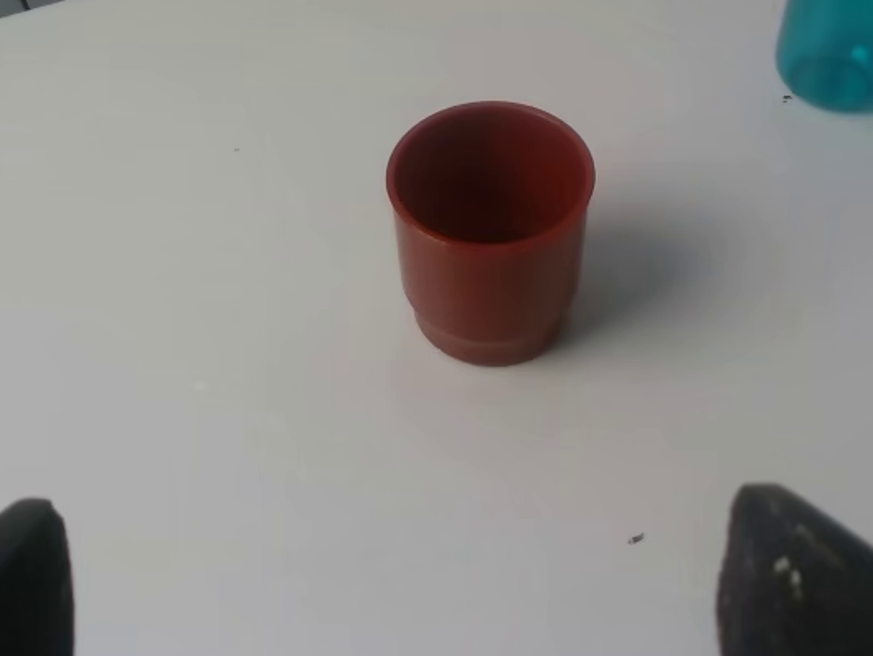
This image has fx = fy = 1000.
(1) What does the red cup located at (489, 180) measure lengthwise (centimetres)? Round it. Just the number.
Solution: 11
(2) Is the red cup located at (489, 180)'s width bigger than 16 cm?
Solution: no
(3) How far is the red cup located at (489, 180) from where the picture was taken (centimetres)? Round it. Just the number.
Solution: 43
